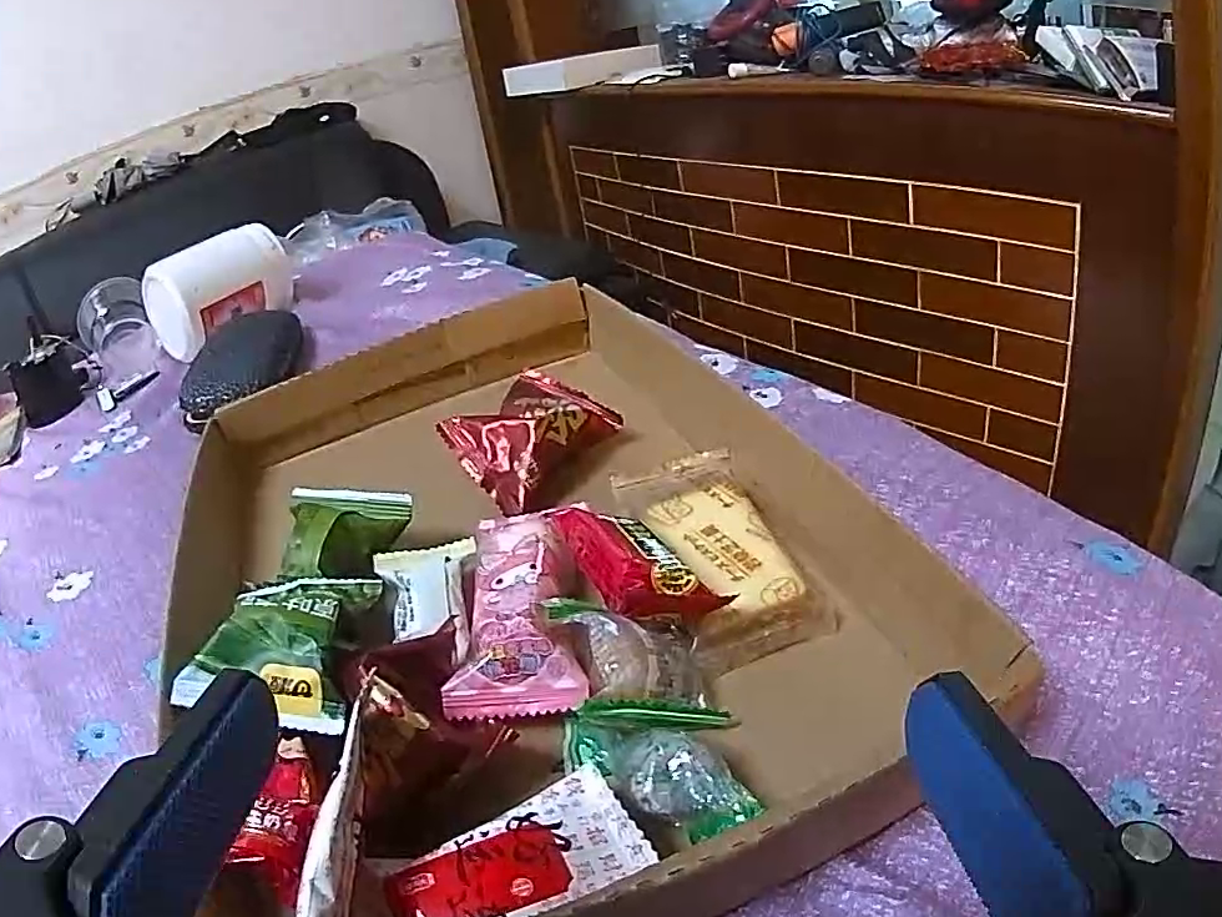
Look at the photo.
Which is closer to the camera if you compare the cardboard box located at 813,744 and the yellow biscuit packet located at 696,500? The cardboard box.
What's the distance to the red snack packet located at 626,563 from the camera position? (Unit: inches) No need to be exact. 8 inches.
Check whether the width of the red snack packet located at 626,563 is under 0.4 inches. Nope.
